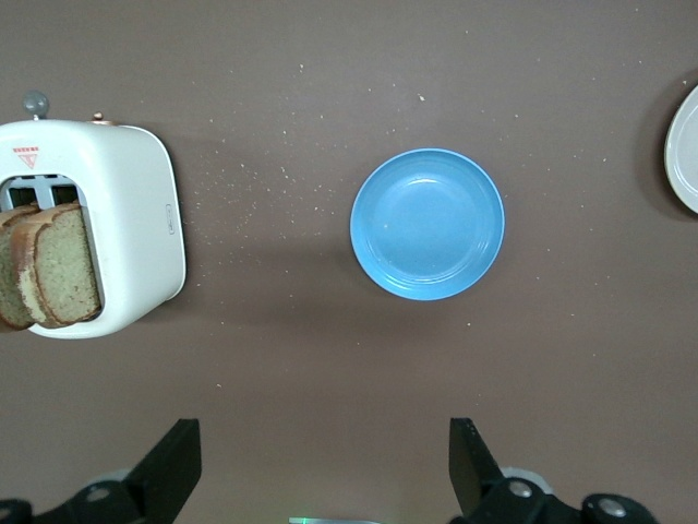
**Question:** Does the white toaster at <127, 236> lie on the left-hand or right-hand side of the gripper? Tell me briefly.
**Answer:** I'd say left.

**Question:** Report fingertip-to-blue plate at <426, 224> range. Tell me briefly.
**Answer:** About 42.8 cm straight-line.

**Question:** if the hand moves 16 cm straight ahead, does it still fall short of the white toaster at <127, 236>
Yes or no?
**Answer:** Yes

